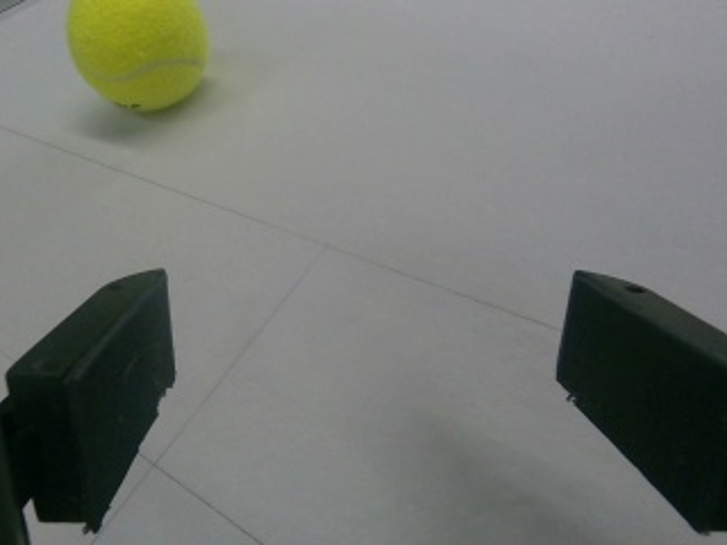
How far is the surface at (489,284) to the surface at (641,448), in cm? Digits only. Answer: 8.8
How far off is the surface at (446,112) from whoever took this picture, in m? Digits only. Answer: 0.232
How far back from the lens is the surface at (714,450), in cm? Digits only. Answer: 6.9
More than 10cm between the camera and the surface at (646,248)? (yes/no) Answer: yes
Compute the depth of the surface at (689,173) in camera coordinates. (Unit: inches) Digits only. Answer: 7.6
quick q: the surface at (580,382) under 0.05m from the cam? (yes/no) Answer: no
